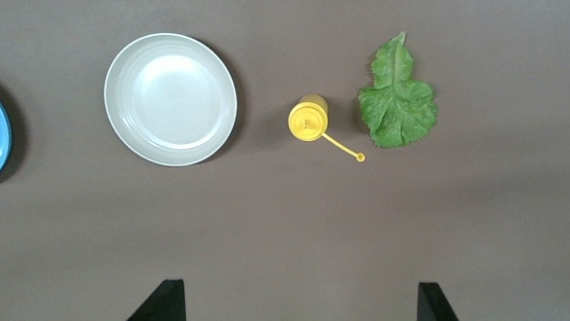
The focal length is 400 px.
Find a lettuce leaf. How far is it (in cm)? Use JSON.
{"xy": [396, 100], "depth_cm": 60.1}
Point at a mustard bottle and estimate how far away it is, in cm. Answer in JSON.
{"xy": [308, 118], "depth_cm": 46.8}
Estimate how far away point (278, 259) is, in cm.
67.5
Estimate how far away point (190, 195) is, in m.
0.65
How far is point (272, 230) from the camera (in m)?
0.66
